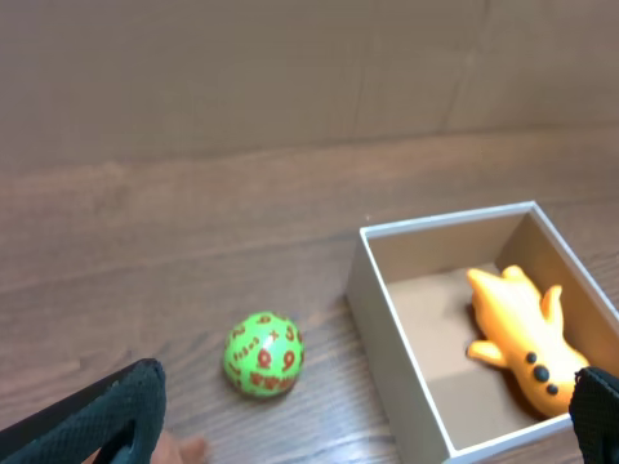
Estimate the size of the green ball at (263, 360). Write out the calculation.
Actual span ≈ 6.4 cm
Edge pixels: (263, 312), (263, 396)
Span in the image = 396 − 312 = 84 px
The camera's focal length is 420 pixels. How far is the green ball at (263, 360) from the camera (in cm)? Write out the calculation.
Depth = focal length × actual span / span in the image = 420 × 6.4 / 84 = 32.0 cm
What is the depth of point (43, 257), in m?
0.405
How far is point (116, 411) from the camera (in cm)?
7.7
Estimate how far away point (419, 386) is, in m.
0.278
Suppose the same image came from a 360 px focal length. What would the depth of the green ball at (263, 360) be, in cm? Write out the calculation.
Depth = focal length × actual span / span in the image = 360 × 6.4 / 84 = 27.4 cm
